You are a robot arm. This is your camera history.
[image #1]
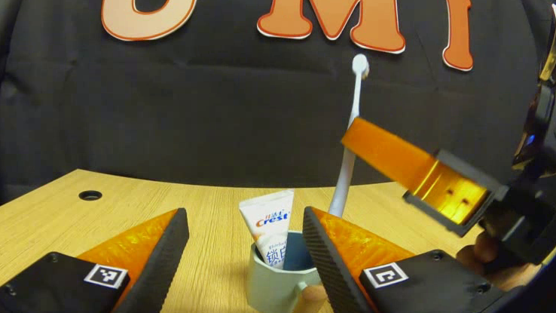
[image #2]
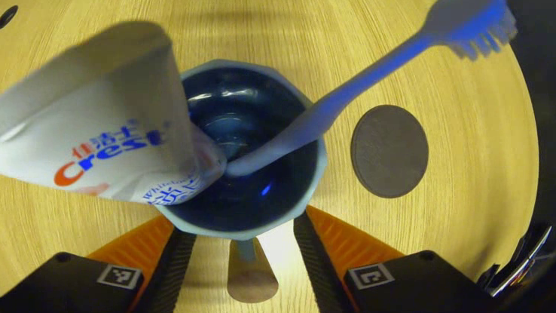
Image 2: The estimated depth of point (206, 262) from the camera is 226 millimetres.
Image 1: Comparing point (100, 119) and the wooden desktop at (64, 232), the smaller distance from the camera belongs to the wooden desktop at (64, 232).
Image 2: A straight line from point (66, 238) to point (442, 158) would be 502 millimetres long.
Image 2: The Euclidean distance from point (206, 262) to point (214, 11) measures 337 millimetres.
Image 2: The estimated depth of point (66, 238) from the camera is 191 millimetres.
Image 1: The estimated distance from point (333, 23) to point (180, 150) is 530 millimetres.
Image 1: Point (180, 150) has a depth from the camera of 572 millimetres.
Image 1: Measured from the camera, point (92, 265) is 66 millimetres away.
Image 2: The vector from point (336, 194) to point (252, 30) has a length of 238 millimetres.
